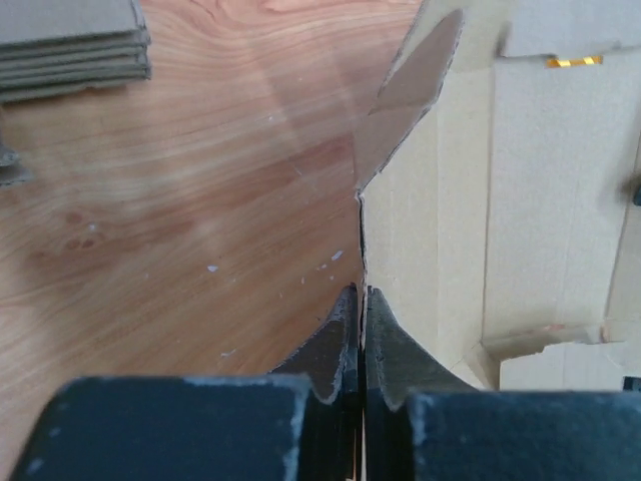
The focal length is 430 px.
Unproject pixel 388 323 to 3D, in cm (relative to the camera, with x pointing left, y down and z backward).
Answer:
(-1.7, 2.0, -10.6)

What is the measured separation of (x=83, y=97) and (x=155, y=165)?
0.127 feet

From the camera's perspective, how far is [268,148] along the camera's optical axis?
236 mm

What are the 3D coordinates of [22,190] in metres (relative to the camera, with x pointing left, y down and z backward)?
(0.113, -0.019, -0.178)

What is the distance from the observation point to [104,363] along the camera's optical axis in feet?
0.587

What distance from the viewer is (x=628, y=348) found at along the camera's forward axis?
0.820ft

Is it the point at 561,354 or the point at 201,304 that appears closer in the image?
the point at 201,304

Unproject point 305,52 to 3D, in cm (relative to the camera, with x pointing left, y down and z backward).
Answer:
(0.8, -11.3, -26.3)

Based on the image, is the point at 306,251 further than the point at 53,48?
Yes

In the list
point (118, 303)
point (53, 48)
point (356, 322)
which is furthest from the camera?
point (118, 303)

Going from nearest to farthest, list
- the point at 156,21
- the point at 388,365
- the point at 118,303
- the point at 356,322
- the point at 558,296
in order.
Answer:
the point at 388,365 < the point at 356,322 < the point at 118,303 < the point at 156,21 < the point at 558,296

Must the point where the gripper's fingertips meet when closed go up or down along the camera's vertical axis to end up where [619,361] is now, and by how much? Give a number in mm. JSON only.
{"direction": "down", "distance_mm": 58}

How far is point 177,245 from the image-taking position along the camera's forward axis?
20.2 cm

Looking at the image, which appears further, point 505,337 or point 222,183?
point 505,337

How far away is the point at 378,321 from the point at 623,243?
0.208m

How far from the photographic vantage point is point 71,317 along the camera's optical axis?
6.96 inches

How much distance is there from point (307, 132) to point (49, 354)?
162mm

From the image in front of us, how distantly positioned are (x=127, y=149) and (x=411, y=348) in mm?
163

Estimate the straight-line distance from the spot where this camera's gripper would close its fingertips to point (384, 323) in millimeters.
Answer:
43

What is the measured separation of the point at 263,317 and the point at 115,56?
12.6 centimetres

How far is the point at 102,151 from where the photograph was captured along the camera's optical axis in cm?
19.4

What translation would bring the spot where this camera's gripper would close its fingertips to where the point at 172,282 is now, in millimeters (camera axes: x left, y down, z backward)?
(79, 0, -50)

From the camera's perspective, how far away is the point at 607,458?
2.9 cm

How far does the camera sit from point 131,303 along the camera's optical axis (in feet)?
0.618

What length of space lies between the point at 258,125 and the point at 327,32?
88 millimetres

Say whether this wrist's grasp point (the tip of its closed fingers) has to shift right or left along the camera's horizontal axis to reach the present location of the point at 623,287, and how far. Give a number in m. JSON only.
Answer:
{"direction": "right", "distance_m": 0.170}

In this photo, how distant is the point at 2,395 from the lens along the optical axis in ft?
0.532
